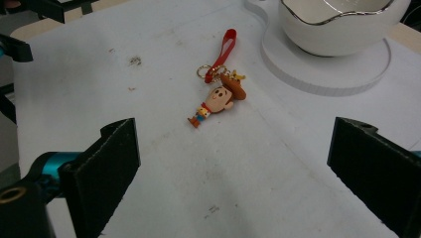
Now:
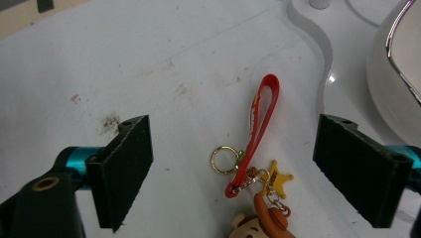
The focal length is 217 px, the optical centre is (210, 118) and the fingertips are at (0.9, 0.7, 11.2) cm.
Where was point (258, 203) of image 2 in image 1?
[222, 75]
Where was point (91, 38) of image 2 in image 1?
[121, 21]
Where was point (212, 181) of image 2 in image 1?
[198, 82]
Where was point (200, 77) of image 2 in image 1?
[190, 37]
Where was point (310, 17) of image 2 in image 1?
[256, 3]
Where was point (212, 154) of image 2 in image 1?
[198, 70]
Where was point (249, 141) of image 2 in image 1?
[218, 57]
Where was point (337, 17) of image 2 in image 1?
[272, 3]
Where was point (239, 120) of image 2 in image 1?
[214, 54]
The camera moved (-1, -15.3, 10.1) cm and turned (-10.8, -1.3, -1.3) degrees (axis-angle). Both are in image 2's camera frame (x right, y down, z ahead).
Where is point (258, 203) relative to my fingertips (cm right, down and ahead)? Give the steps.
In image 1: (222, 75)
Lens distortion: small
Corrected for the turn = (222, 75) rotated by (10.8, 1.3, 1.3) degrees = (229, 31)
Shift in y = 31 − 203 = -172 px
Pixels from centre = 31 − 118 = -87 px
Depth = (focal length × move down − pixels from centre × move ahead) ÷ shift = (217 × (-15.3) − (-87) × 10.1) ÷ (-172) = (-3320.1 − (-878.7)) ÷ (-172) = -2441.4 ÷ (-172) = 14.2 cm
Right of the camera = (x − centre x) × depth ÷ focal length = (258 − 210) × 14.2 ÷ 217 = 3.1 cm
Down from the camera = (y − centre y) × depth ÷ focal length = (203 − 118) × 14.2 ÷ 217 = 5.6 cm
Offset = (right, down, depth) − fingertips = (3.1, 5.6, 14.2) − (0.9, 0.7, 11.2) = (2.2, 4.9, 3.0) cm
Between the fingers? no
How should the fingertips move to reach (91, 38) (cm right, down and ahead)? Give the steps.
In image 1: (121, 21)
Lens distortion: small
Corrected for the turn = (121, 21) rotated by (10.8, 1.3, 1.3) degrees = (120, -34)
Shift in y = -34 − 38 = -72 px
Pixels from centre = -34 − 118 = -152 px
Depth = (focal length × move down − pixels from centre × move ahead) ÷ shift = (217 × (-15.3) − (-152) × 10.1) ÷ (-72) = (-3320.1 − (-1535.2)) ÷ (-72) = -1784.9 ÷ (-72) = 24.8 cm
Right of the camera ≈ -13.7 cm
Down from the camera ≈ -9.3 cm
Offset = (right, down, depth) − fingertips = (-13.7, -9.3, 24.8) − (0.9, 0.7, 11.2) = (-14.6, -10.0, 13.6) cm
Between the fingers? no
